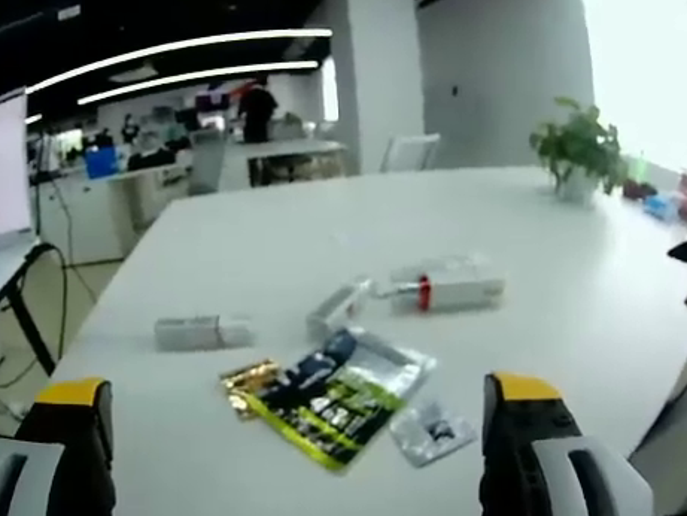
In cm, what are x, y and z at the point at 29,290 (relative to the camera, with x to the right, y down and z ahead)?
(-265.7, 35.4, 169.1)

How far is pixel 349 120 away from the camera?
2933 millimetres

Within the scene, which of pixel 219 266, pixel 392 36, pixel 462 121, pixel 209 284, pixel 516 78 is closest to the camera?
pixel 209 284

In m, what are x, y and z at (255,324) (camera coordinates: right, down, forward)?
(-0.111, 0.086, 0.389)

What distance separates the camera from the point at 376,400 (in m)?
0.28

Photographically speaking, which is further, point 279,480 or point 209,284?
point 209,284

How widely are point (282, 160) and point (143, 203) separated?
166.1 centimetres

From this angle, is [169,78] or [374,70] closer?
[374,70]

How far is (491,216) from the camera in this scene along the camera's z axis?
739 millimetres

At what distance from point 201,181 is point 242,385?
1999 mm

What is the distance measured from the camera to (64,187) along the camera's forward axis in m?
1.85

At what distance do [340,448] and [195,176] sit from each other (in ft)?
7.18

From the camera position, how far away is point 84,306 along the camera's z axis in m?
1.62

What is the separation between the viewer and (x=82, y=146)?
12.825ft

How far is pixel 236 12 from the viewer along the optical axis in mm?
3213

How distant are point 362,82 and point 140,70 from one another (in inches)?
174.72

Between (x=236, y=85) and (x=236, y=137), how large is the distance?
1380 mm

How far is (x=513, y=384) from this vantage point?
94mm

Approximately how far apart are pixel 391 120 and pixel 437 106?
1063 mm

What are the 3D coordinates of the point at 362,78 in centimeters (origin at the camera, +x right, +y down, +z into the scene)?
(22.7, -164.9, 260.2)

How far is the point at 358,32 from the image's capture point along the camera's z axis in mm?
2393

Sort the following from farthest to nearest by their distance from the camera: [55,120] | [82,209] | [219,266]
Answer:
[55,120] → [82,209] → [219,266]

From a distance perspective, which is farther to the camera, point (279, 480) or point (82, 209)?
point (82, 209)
